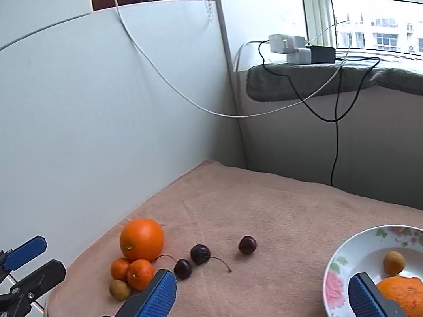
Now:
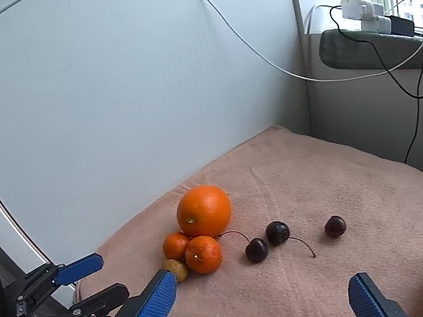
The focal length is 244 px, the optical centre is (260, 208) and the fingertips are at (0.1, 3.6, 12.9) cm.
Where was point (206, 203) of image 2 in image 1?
[141, 233]
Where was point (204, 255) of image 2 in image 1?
[140, 274]
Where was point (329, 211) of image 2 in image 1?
[246, 232]
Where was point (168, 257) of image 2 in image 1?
[114, 278]
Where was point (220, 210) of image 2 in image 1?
[153, 237]
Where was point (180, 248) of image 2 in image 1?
[123, 270]
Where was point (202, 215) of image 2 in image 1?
[138, 242]
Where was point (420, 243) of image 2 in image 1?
[325, 252]
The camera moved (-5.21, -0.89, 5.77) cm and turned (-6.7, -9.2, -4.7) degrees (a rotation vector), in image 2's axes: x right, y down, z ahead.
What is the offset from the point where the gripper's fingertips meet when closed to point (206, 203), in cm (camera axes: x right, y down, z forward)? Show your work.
Same point in image 1: (141, 233)
Lens distortion: too large to triangulate
Depth ≈ 26.8 cm
Right of the camera = (x − centre x) × depth ÷ focal length = (206 − 260) × 26.8 ÷ 244 = -5.9 cm
Down from the camera = (y − centre y) × depth ÷ focal length = (203 − 208) × 26.8 ÷ 244 = -0.5 cm
From the fingertips = (right, down, depth) − fingertips = (-5.9, -0.5, 26.8) − (0.1, 3.6, 12.9) = (-6.0, -4.1, 13.9) cm
Would closing now pinch that exact spot? no
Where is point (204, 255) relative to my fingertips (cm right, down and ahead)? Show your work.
Same point in image 1: (140, 274)
Lens distortion: too large to triangulate
Depth ≈ 24.3 cm
Right of the camera ≈ -5.8 cm
Down from the camera ≈ 4.8 cm
From the fingertips = (right, down, depth) − fingertips = (-5.8, 4.8, 24.3) − (0.1, 3.6, 12.9) = (-5.9, 1.2, 11.4) cm
Would closing now pinch that exact spot? no
